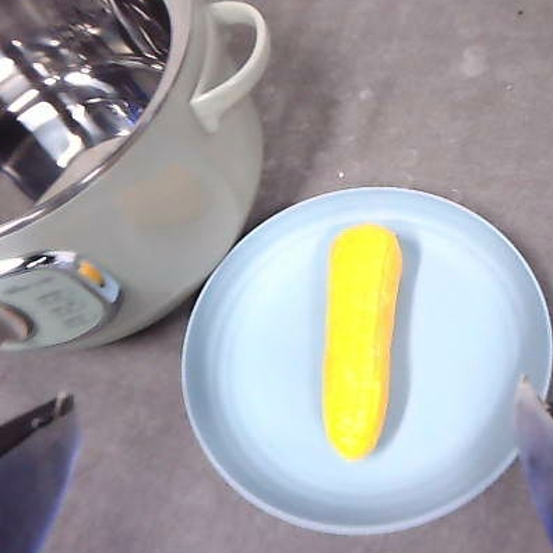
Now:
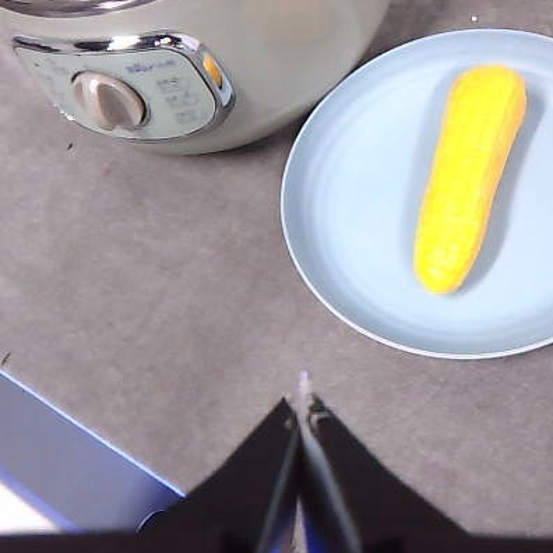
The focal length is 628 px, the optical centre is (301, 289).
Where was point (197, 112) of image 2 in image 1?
[85, 315]
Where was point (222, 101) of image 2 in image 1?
[109, 299]
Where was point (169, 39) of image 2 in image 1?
[44, 259]
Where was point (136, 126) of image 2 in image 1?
[23, 339]
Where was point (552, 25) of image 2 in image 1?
[412, 172]
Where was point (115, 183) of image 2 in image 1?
[12, 388]
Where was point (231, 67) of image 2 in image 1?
[112, 267]
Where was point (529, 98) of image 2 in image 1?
[404, 246]
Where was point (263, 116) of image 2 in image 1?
[154, 303]
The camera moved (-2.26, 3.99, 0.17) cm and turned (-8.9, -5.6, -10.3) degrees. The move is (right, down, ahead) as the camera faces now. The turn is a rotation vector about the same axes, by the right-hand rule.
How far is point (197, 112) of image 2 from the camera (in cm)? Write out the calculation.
Same point in image 1: (85, 315)
Lens distortion: small
Without the rotation = (85, 315) rotated by (8.9, 5.6, 10.3) degrees = (157, 185)
Disparity in y = 185 - 112 = 73 px
Pixels from centre = 185 - 289 = -104 px
Depth = (focal length * move down - pixels from centre * move ahead) / disparity = (628 * 3.99 - (-104) * 0.17) / 73 = (2505.72 - (-17.68)) / 73 = 2523.4 / 73 = 34.6 cm
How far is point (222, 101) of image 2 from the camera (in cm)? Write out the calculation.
Same point in image 1: (109, 299)
Lens distortion: small
Without the rotation = (109, 299) rotated by (8.9, 5.6, 10.3) degrees = (182, 173)
Disparity in y = 173 - 101 = 72 px
Pixels from centre = 173 - 289 = -116 px
Depth = (focal length * move down - pixels from centre * move ahead) / disparity = (628 * 3.99 - (-116) * 0.17) / 72 = (2505.72 - (-19.72)) / 72 = 2525.44 / 72 = 35.1 cm
